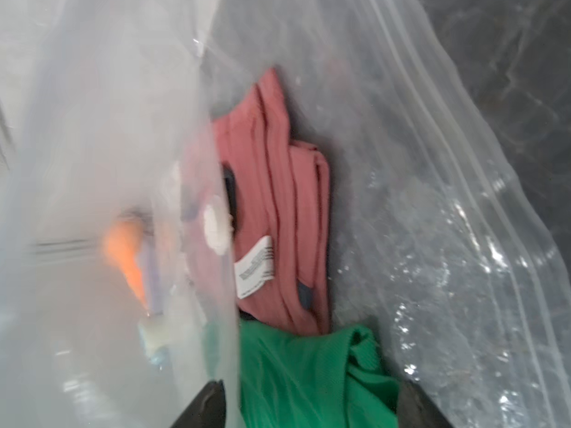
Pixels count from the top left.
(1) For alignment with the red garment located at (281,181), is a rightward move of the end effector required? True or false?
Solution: False.
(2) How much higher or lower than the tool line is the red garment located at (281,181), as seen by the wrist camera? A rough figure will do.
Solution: Move 3 millimeters up.
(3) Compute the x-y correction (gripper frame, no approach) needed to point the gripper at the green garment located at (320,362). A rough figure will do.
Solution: Move the gripper 1 millimeter left and 91 millimeters down.
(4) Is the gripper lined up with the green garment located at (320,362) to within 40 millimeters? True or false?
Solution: False.
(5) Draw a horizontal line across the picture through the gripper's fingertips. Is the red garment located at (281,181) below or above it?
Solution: In the picture, the red garment located at (281,181) is above the gripper's fingertips.
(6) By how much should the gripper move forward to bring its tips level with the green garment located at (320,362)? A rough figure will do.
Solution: 88 millimeters in the pointing direction.
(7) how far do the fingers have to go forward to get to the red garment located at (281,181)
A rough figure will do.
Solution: Around 167 millimeters forward.
